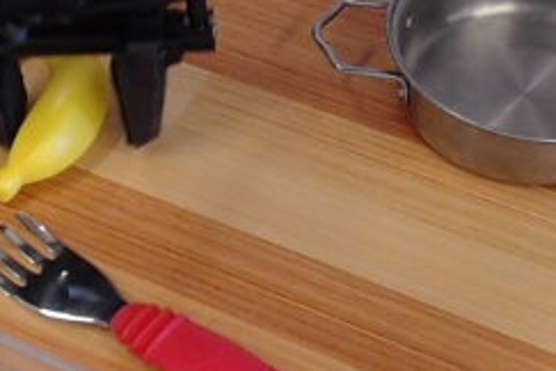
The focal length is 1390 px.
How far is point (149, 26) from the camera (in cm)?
42.8
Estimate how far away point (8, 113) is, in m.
0.458
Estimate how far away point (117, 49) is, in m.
0.429
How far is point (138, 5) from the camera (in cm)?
41.7
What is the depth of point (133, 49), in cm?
42.5
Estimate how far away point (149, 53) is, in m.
0.425
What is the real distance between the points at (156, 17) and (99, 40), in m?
0.022
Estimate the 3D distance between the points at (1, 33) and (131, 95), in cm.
4.5
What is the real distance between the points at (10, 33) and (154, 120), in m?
0.054
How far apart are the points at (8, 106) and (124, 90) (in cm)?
4.5
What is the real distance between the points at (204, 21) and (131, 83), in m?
0.030
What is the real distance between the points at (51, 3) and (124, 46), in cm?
2.7
